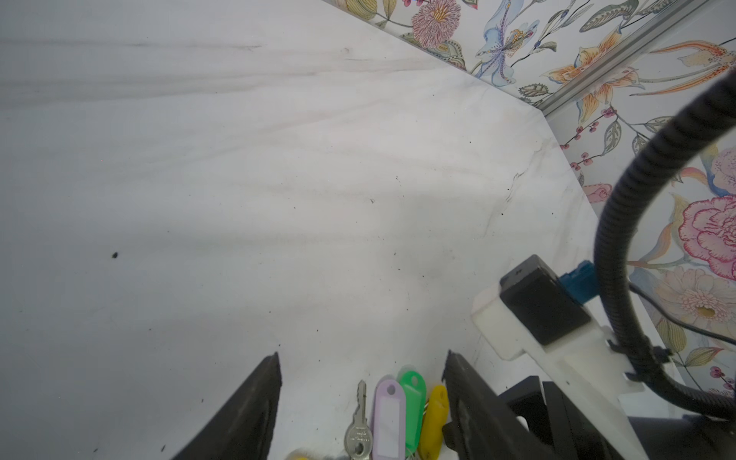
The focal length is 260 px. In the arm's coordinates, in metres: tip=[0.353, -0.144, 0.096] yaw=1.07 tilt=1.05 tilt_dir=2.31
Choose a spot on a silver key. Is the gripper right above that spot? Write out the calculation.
Silver key: at (359, 426)
Spot straight below the gripper: (292, 373)
Gap right in the image: about 0.048 m
Gap up in the image: about -0.030 m
Image right, in the arm's axes = (cos(yaw), sin(yaw)) = (cos(1.07), sin(1.07)) = (0.480, 0.877)
Image up, in the arm's axes = (-sin(yaw), cos(yaw)) = (-0.877, 0.480)
Move = gap right * image right + gap up * image up = 0.048 * (0.480, 0.877) + (-0.030) * (-0.877, 0.480) = (0.049, 0.028) m
New position = tip + move = (0.353, -0.144) + (0.049, 0.028) = (0.402, -0.116) m
Length of the move = sqrt(0.049^2 + 0.028^2) = 0.056 m
Lined up (within 0.02 m)? 0.056 >= 0.02, so no
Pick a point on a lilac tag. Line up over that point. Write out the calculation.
Lilac tag: at (388, 423)
Spot straight below the gripper: (292, 373)
Gap right in the image: about 0.068 m
Gap up in the image: about -0.029 m
Image right, in the arm's axes = (cos(yaw), sin(yaw)) = (cos(1.07), sin(1.07)) = (0.480, 0.877)
Image up, in the arm's axes = (-sin(yaw), cos(yaw)) = (-0.877, 0.480)
Move = gap right * image right + gap up * image up = 0.068 * (0.480, 0.877) + (-0.029) * (-0.877, 0.480) = (0.058, 0.046) m
New position = tip + move = (0.353, -0.144) + (0.058, 0.046) = (0.411, -0.098) m
Length of the move = sqrt(0.058^2 + 0.046^2) = 0.074 m
Lined up already (within 0.02 m)? 0.074 >= 0.02, so no
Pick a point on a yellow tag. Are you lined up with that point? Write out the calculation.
Yellow tag: at (436, 418)
Spot straight below the gripper: (292, 373)
Gap right in the image: about 0.111 m
Gap up in the image: about -0.029 m
Image right, in the arm's axes = (cos(yaw), sin(yaw)) = (cos(1.07), sin(1.07)) = (0.480, 0.877)
Image up, in the arm's axes = (-sin(yaw), cos(yaw)) = (-0.877, 0.480)
Move = gap right * image right + gap up * image up = 0.111 * (0.480, 0.877) + (-0.029) * (-0.877, 0.480) = (0.079, 0.083) m
New position = tip + move = (0.353, -0.144) + (0.079, 0.083) = (0.432, -0.061) m
Length of the move = sqrt(0.079^2 + 0.083^2) = 0.115 m
Lined up (within 0.02 m)? 0.115 >= 0.02, so no
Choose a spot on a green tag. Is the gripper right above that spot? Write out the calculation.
Green tag: at (414, 406)
Spot straight below the gripper: (292, 373)
Gap right in the image: about 0.093 m
Gap up in the image: about -0.021 m
Image right, in the arm's axes = (cos(yaw), sin(yaw)) = (cos(1.07), sin(1.07)) = (0.480, 0.877)
Image up, in the arm's axes = (-sin(yaw), cos(yaw)) = (-0.877, 0.480)
Move = gap right * image right + gap up * image up = 0.093 * (0.480, 0.877) + (-0.021) * (-0.877, 0.480) = (0.063, 0.071) m
New position = tip + move = (0.353, -0.144) + (0.063, 0.071) = (0.416, -0.073) m
Length of the move = sqrt(0.063^2 + 0.071^2) = 0.095 m
Lined up (within 0.02 m)? 0.095 >= 0.02, so no
